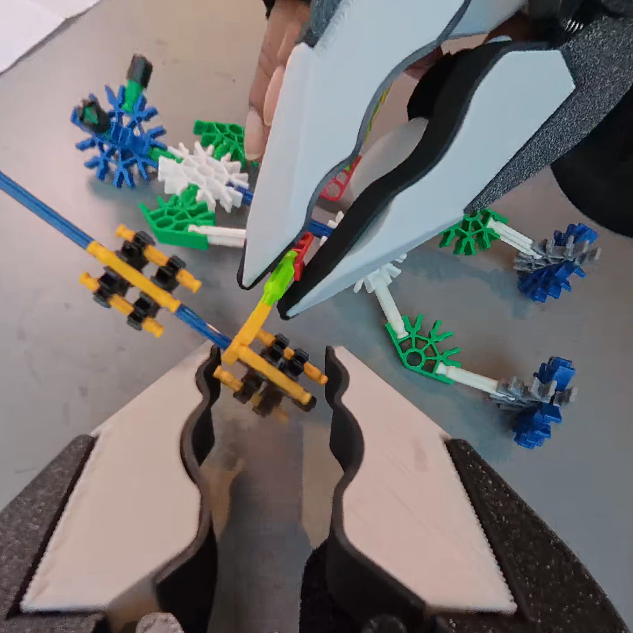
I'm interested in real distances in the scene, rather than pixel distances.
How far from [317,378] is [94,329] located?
0.092m

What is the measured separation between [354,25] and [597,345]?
0.201 metres

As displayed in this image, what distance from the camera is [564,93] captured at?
14.1 centimetres

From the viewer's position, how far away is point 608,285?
0.267 m

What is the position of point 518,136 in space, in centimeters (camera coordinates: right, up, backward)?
(5.6, 4.8, -14.2)

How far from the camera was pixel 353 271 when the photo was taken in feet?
0.480

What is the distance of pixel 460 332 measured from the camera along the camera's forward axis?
8.54 inches

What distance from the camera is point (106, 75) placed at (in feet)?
0.772

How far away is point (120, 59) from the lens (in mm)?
244

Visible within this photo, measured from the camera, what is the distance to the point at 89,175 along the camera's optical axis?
200 mm

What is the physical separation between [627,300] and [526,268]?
0.073 m

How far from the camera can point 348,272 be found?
14.5 centimetres

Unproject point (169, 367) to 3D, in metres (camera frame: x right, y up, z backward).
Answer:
(-0.058, -0.022, -0.164)

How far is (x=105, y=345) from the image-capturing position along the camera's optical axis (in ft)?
0.526

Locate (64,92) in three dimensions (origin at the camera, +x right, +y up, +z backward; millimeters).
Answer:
(-123, 103, -221)
